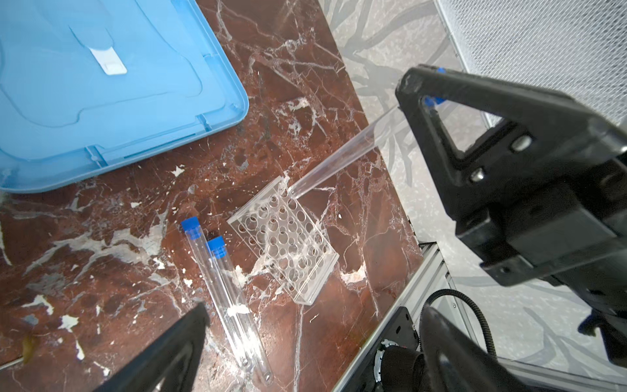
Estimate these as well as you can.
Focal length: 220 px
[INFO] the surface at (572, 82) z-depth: 34 centimeters
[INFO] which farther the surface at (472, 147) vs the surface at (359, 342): the surface at (359, 342)
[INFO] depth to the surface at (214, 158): 27 centimeters
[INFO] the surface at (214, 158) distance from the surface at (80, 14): 17 centimeters
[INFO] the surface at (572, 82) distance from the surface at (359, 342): 50 centimeters
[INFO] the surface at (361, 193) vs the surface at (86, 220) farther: the surface at (361, 193)
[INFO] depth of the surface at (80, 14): 22 centimeters
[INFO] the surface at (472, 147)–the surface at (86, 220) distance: 31 centimeters
